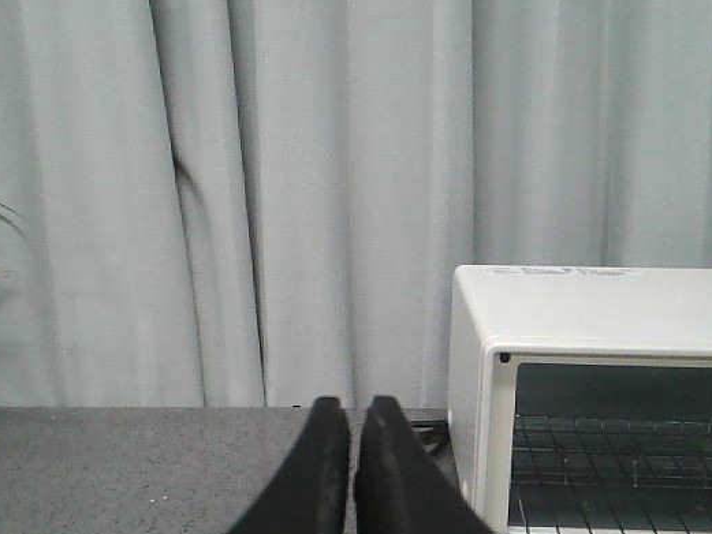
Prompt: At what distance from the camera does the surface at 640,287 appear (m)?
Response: 0.597 m

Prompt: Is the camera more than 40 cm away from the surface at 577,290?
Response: yes

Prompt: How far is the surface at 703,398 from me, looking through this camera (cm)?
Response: 65.3 cm

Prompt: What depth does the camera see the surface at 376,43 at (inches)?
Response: 28.0 in

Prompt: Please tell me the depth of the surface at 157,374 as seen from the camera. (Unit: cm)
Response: 80.4 cm

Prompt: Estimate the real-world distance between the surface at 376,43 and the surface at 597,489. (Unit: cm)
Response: 48.4 cm

